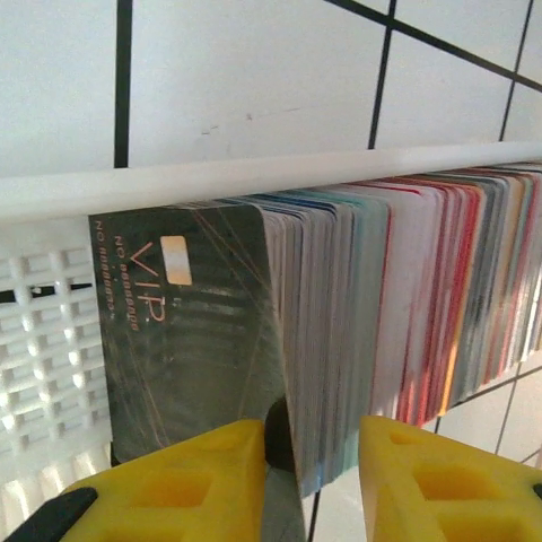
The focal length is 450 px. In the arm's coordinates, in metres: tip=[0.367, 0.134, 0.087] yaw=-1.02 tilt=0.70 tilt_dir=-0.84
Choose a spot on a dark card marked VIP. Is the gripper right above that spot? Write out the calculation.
Dark card marked VIP: pixel (176, 328)
Going straight down, the gripper lands at: (292, 426)
Gap right in the image ≈ -0.011 m
Gap up in the image ≈ 0.017 m
Image right, in the arm's axes = (cos(yaw), sin(yaw)) = (cos(-1.02), sin(-1.02)) = (0.523, -0.852)
Image up, in the arm's axes = (-sin(yaw), cos(yaw)) = (0.852, 0.523)
Move = gap right × image right + gap up × image up = -0.011 × (0.523, -0.852) + 0.017 × (0.852, 0.523) = (0.009, 0.018) m
Target = tip + move = (0.367, 0.134) + (0.009, 0.018) = (0.376, 0.152) m
Distance to move = √(0.009² + 0.018²) = 0.02012 m
Lined up (within 0.02 m)? 0.02012 ≥ 0.02, so no
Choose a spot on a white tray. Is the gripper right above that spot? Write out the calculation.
White tray: pixel (7, 339)
Going straight down, the gripper lands at: (292, 426)
Gap right in the image ≈ -0.043 m
Gap up in the image ≈ 0.009 m
Image right, in the arm's axes = (cos(yaw), sin(yaw)) = (cos(-1.02), sin(-1.02)) = (0.523, -0.852)
Image up, in the arm's axes = (-sin(yaw), cos(yaw)) = (0.852, 0.523)
Move = gap right × image right + gap up × image up = -0.043 × (0.523, -0.852) + 0.009 × (0.852, 0.523) = (-0.015, 0.041) m
Target = tip + move = (0.367, 0.134) + (-0.015, 0.041) = (0.352, 0.175) m
Distance to move = √((-0.015)² + 0.041²) = 0.044 m
Lined up (within 0.02 m)? 0.044 ≥ 0.02, so no
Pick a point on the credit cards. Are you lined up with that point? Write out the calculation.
Credit cards: pixel (425, 294)
Going straight down, the gripper lands at: (292, 426)
Gap right in the image ≈ 0.062 m
Gap up in the image ≈ 0.011 m
Image right, in the arm's axes = (cos(yaw), sin(yaw)) = (cos(-1.02), sin(-1.02)) = (0.523, -0.852)
Image up, in the arm's axes = (-sin(yaw), cos(yaw)) = (0.852, 0.523)
Move = gap right × image right + gap up × image up = 0.062 × (0.523, -0.852) + 0.011 × (0.852, 0.523) = (0.042, -0.047) m
Target = tip + move = (0.367, 0.134) + (0.042, -0.047) = (0.409, 0.087) m
Distance to move = √(0.042² + (-0.047)²) = 0.063 m
Lined up (within 0.02 m)? 0.063 ≥ 0.02, so no
